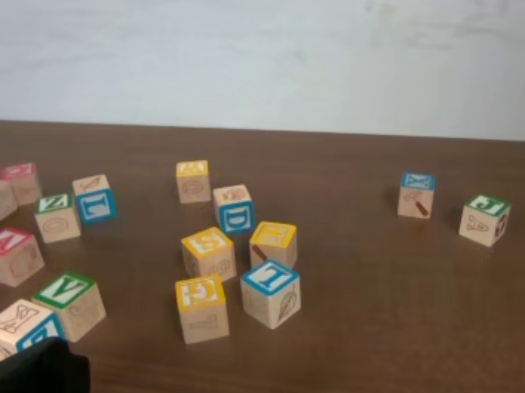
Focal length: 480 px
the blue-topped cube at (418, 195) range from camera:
453 millimetres
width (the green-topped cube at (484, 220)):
38 millimetres
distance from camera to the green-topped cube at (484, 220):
413 millimetres
